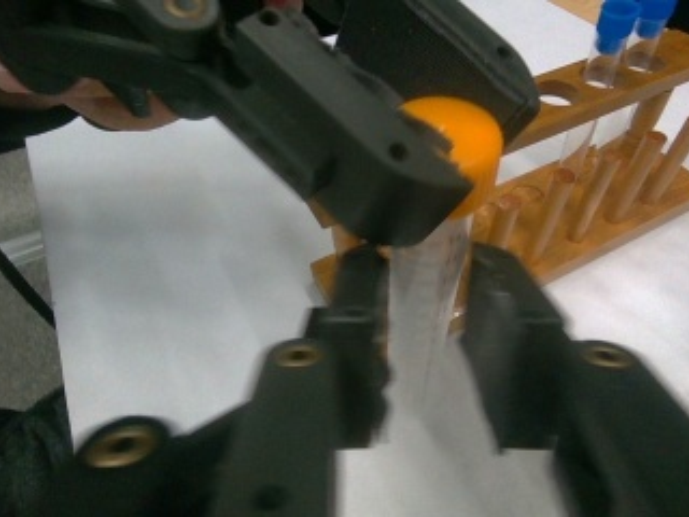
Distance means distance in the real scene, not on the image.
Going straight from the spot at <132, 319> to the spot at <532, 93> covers 0.241m.
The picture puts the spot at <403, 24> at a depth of 0.085m.
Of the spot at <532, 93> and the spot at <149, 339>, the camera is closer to the spot at <532, 93>.
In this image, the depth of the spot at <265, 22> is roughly 0.071m.
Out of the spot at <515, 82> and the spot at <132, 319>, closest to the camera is the spot at <515, 82>.
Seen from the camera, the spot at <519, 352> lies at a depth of 0.070m.
